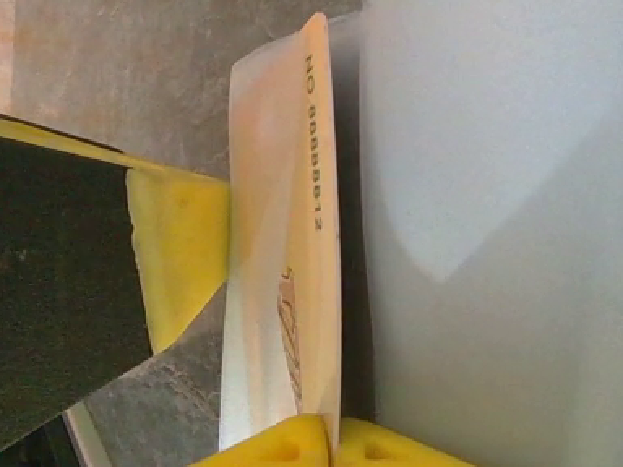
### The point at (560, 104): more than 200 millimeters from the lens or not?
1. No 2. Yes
1

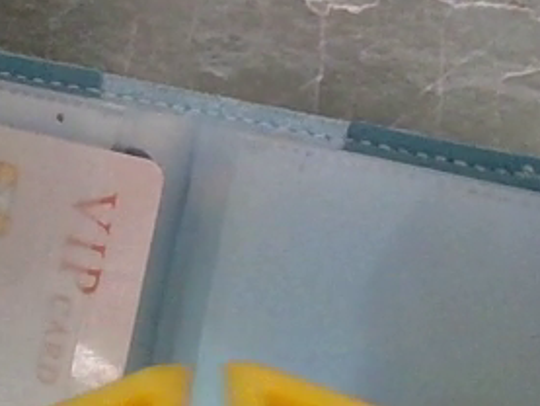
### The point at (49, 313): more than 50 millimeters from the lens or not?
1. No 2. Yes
2

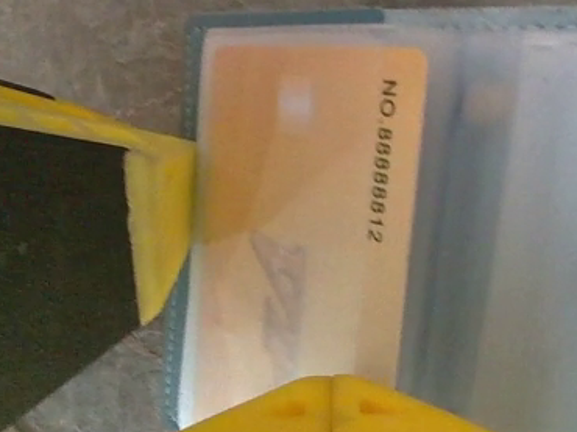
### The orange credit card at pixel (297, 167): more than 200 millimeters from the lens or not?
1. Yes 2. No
2

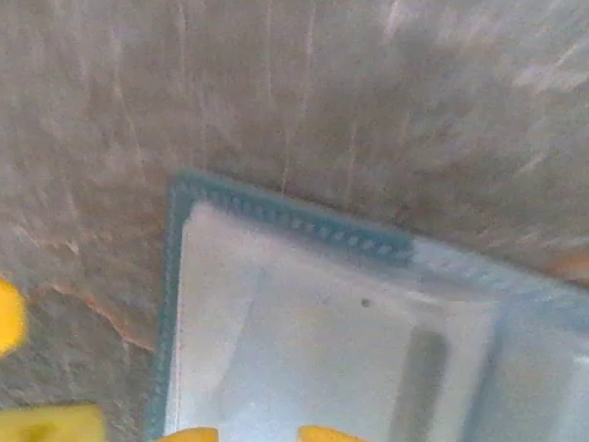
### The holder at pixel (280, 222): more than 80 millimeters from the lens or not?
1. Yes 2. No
1

